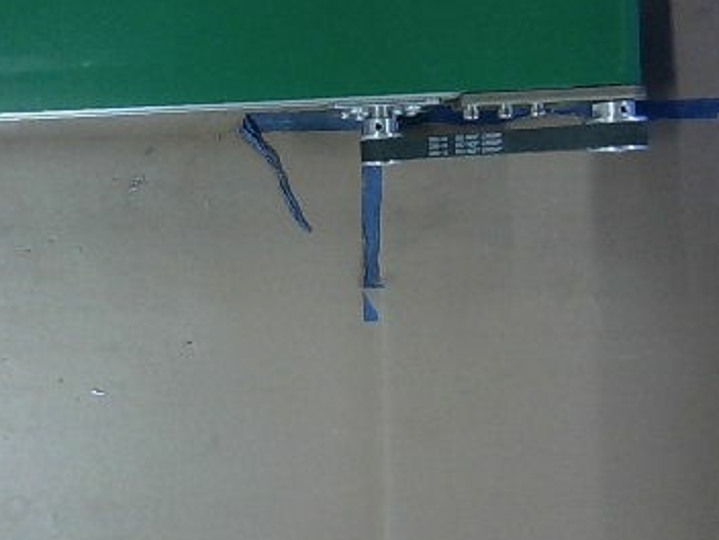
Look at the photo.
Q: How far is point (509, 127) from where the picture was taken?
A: 42.5 centimetres from the camera.
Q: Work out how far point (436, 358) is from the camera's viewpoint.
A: Looks like 48.6 centimetres.
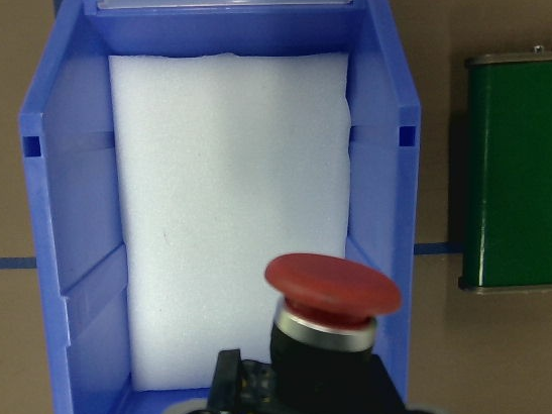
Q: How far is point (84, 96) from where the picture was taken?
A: 28.9 centimetres from the camera.
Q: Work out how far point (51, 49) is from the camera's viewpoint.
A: Looks like 26.2 centimetres.
